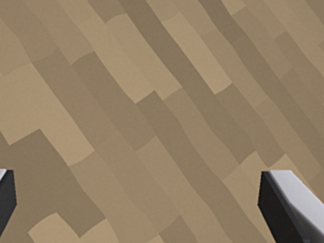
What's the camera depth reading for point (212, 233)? Approx. 0.456 m.
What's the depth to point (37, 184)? Approx. 0.399 m.
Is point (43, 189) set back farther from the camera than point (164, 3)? No.
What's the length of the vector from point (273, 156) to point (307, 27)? Approx. 0.216 m.
